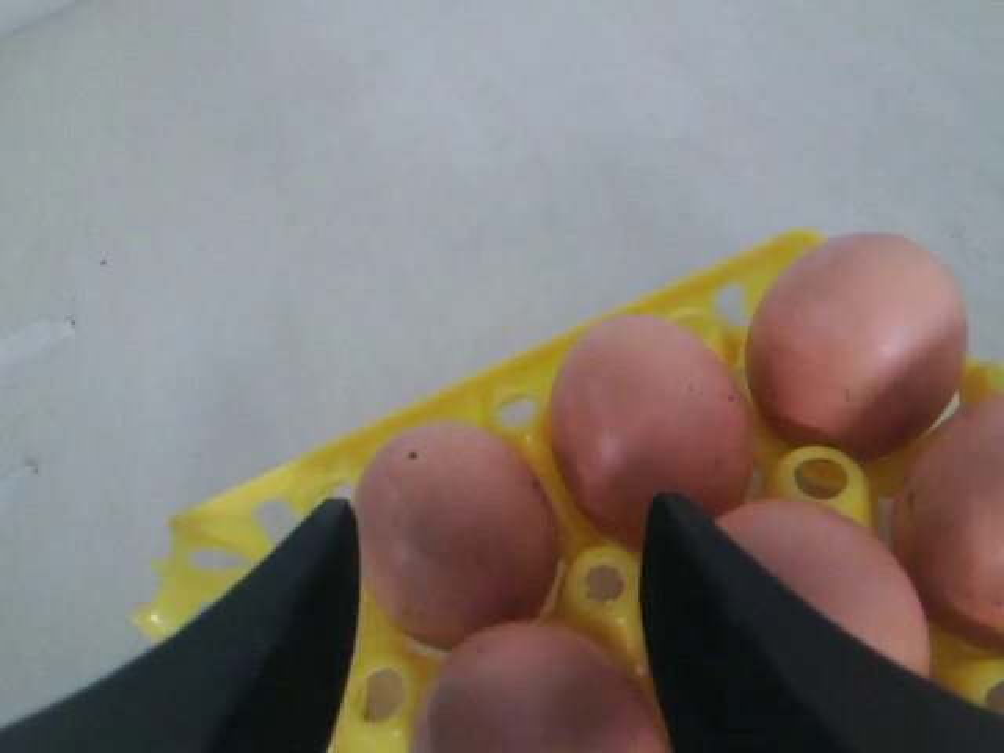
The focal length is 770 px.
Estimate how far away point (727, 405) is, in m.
0.154
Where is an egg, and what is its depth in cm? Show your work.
Location: (858, 333)
Opposite edges: (776, 429), (941, 265)
Size in pixels = sqrt((941 - 776)**2 + (429 - 265)**2) = 233 px
Physical size ~ 4.6 cm
Distance from the camera = focal length * physical size / size in pixels = 770 * 4.6 / 233 = 15.2 cm
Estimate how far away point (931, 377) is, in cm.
15.2
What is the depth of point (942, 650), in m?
0.137
